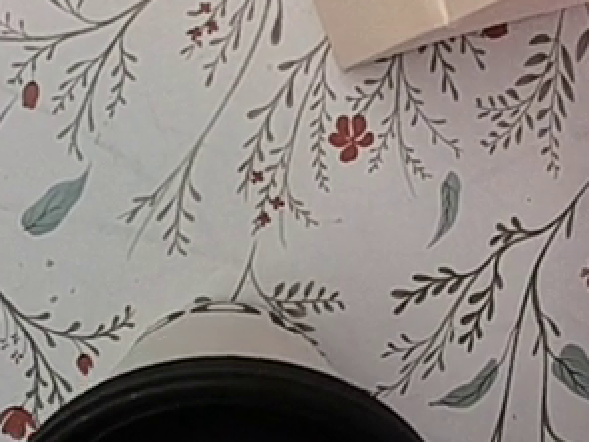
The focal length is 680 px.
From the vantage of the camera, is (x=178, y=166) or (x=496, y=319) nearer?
(x=178, y=166)

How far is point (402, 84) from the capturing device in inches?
8.36

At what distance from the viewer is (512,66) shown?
21.7 cm

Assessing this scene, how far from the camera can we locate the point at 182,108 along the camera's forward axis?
0.665 ft

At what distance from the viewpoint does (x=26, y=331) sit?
20.2 cm

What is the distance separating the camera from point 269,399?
3.78 inches

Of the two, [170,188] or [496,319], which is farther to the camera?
[496,319]

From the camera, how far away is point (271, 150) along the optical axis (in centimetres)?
20.8

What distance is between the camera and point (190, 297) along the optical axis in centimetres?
20.9

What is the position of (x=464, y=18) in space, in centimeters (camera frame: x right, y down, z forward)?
(3.4, -4.1, 12.9)

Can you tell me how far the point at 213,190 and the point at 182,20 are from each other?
0.053 m

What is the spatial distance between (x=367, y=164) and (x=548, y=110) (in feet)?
0.223

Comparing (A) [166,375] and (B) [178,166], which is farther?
(B) [178,166]

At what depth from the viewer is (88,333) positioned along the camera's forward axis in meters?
0.205

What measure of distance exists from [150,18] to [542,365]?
178 mm

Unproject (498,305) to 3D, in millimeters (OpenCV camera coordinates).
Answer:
(71, 28, 226)

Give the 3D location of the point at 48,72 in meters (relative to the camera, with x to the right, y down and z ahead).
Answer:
(-0.074, -0.047, 0.195)

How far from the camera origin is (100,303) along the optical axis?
0.673ft

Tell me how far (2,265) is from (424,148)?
0.139 m

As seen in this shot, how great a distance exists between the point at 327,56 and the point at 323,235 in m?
0.056

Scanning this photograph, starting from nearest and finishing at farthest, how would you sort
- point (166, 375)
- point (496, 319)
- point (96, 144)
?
point (166, 375) < point (96, 144) < point (496, 319)

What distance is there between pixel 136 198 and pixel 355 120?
72 millimetres

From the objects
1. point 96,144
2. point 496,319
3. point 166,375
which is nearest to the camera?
point 166,375
